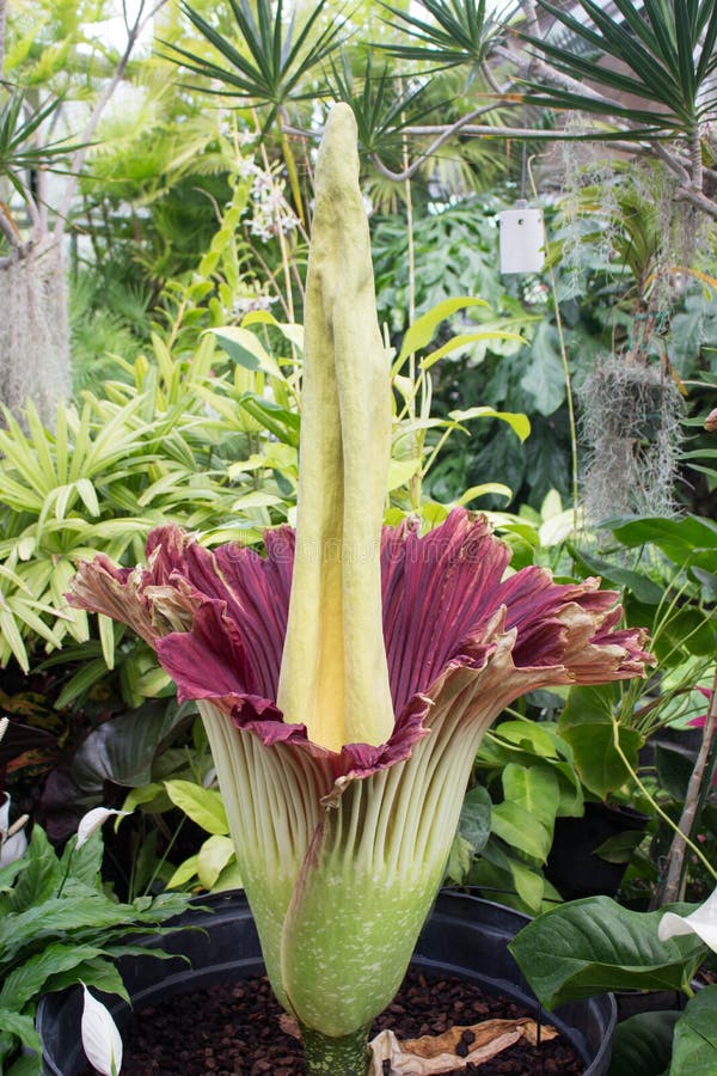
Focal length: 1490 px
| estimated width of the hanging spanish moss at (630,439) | 0.25 m. |
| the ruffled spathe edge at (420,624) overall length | 0.91 m. |
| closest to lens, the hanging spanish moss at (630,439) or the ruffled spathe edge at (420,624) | The ruffled spathe edge. |
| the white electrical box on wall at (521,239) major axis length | 0.21 m. |
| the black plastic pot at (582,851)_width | 0.23 m. |
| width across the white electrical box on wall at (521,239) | 0.13 m. |
